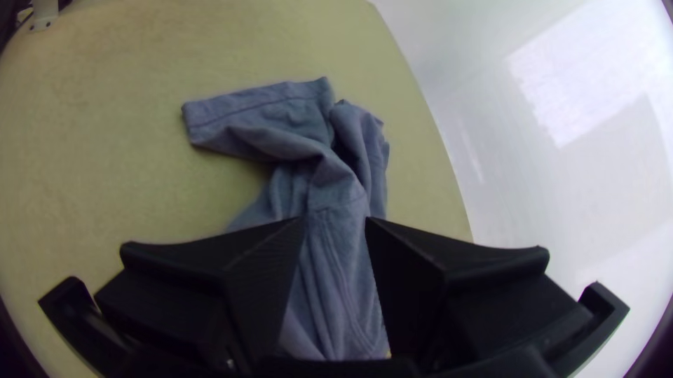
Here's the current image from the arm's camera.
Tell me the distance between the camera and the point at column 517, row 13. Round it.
Approximately 0.36 metres
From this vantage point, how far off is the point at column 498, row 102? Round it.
Approximately 0.44 metres
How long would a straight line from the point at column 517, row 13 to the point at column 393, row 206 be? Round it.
Approximately 0.54 metres
